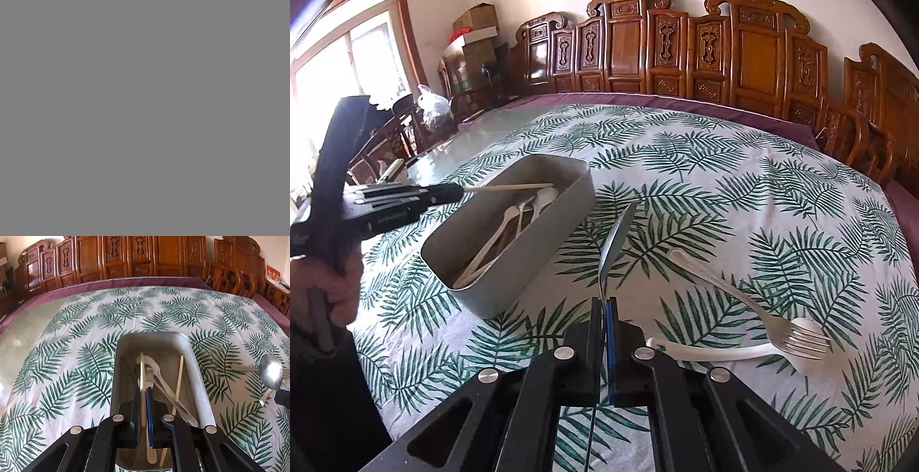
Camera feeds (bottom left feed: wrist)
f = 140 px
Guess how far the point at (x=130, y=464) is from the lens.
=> 138 millimeters
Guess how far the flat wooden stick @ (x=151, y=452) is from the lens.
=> 147 millimeters
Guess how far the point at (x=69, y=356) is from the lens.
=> 276 millimeters
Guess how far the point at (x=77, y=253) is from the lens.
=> 891 millimeters
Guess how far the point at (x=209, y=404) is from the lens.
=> 146 millimeters
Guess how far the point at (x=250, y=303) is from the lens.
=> 511 millimeters
